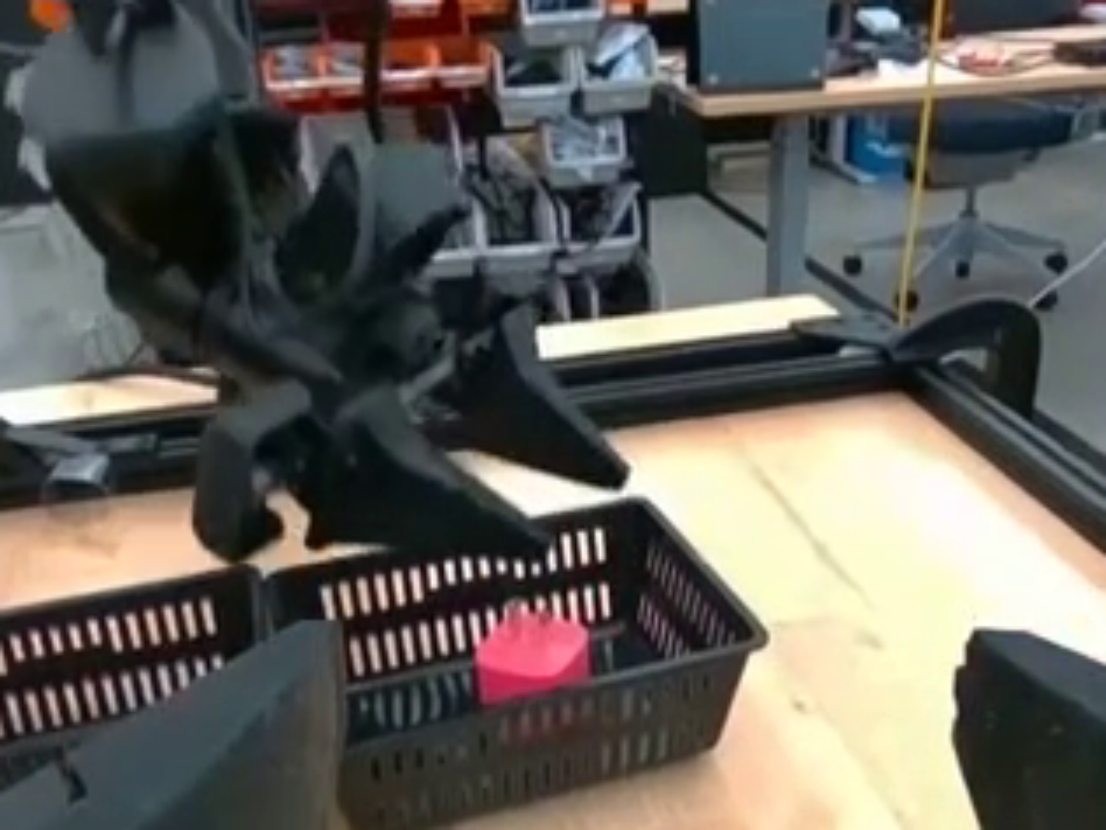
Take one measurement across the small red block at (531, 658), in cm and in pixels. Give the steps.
True size ≈ 3.6 cm
Opposite edges: (477, 658), (586, 658)
Apparent size = 586 − 477 = 109 px
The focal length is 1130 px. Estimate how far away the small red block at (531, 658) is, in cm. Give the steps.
Depth = focal length × true size ÷ apparent size = 1130 × 3.6 ÷ 109 = 37.3 cm
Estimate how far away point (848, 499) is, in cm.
54.6
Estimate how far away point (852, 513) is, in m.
0.533
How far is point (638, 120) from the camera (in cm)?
212.0
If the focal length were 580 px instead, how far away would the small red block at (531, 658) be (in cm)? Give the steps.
Depth = focal length × true size ÷ apparent size = 580 × 3.6 ÷ 109 = 19.2 cm
